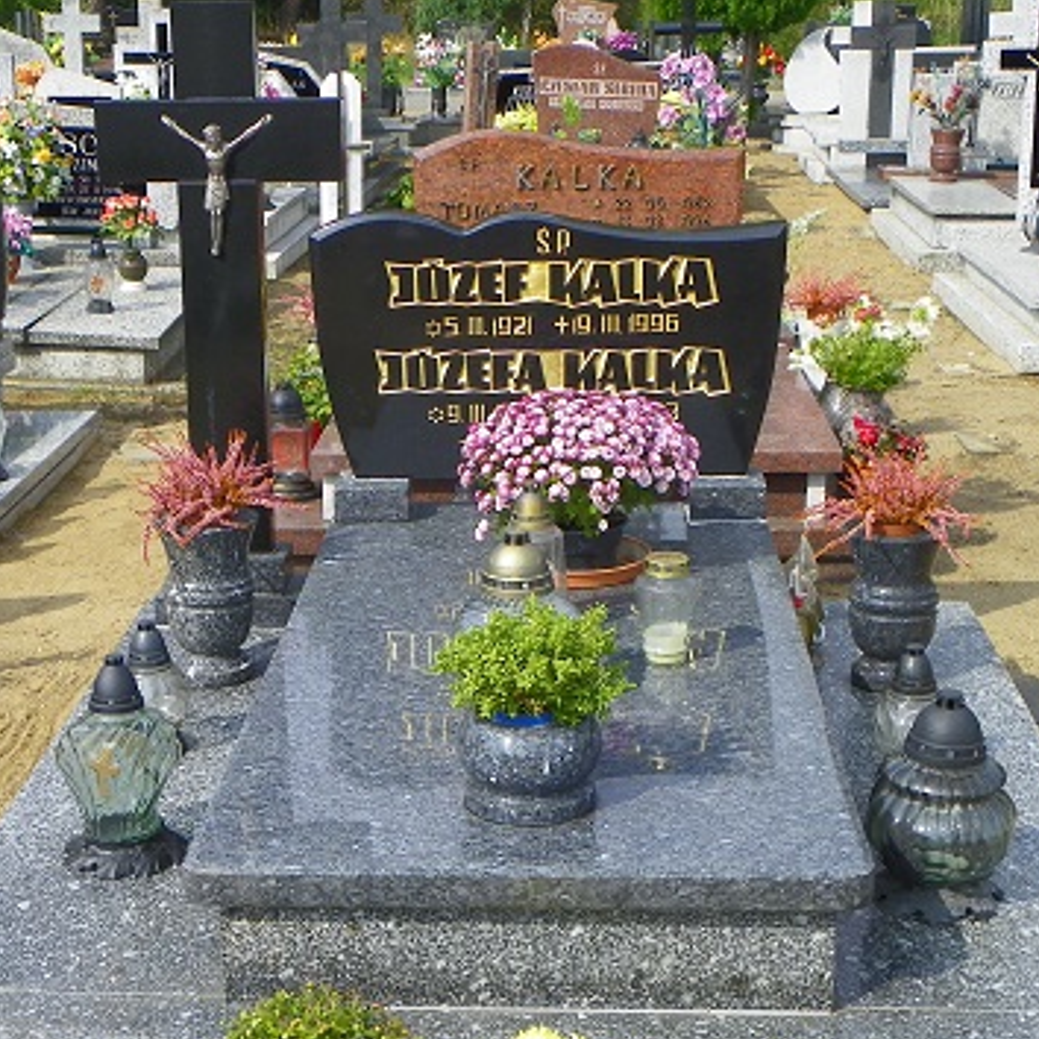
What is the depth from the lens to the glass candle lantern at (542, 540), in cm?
415.1
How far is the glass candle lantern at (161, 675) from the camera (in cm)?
408.2
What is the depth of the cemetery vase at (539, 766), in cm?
332.0
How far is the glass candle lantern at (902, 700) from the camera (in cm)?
380.0
